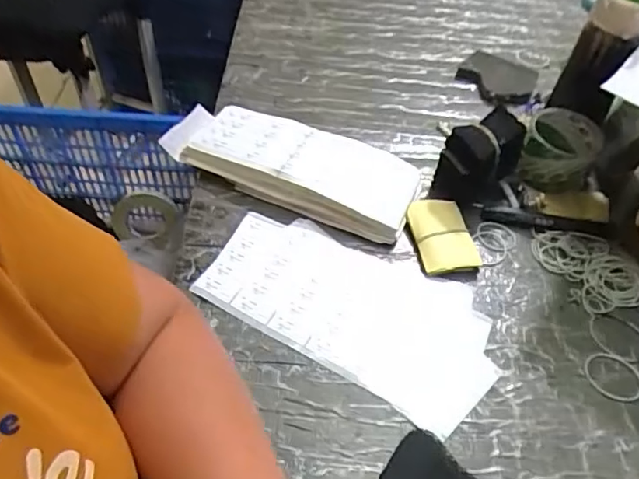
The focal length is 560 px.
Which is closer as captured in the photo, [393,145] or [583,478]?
[583,478]

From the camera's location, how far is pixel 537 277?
0.597 meters

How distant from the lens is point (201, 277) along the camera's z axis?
55.9cm

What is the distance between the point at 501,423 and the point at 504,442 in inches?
0.64

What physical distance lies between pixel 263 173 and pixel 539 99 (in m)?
0.438

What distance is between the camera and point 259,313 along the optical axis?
1.765ft

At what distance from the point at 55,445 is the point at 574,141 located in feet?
2.070

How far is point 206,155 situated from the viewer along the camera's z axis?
2.093ft

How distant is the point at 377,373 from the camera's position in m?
0.509

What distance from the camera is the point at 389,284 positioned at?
57.2 cm

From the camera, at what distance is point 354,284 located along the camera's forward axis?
56.8 cm

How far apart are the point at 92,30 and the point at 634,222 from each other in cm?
144.7

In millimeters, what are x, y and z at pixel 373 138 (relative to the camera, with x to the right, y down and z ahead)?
(69, -130, 719)

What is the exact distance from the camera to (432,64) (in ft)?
2.756

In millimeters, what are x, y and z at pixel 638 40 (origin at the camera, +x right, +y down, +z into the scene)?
(341, -213, 600)

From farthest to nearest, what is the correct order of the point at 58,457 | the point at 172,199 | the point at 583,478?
the point at 172,199 > the point at 583,478 > the point at 58,457

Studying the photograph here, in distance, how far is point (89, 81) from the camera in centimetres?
125.6

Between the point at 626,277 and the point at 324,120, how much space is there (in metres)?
0.398

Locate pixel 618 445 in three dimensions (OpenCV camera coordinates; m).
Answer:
(0.258, 0.178, 0.483)

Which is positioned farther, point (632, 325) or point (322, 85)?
point (322, 85)

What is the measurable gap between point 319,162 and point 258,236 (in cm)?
11.0

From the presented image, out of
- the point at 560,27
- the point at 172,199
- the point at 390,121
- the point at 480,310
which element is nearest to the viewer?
the point at 480,310

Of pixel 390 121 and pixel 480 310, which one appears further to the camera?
pixel 390 121
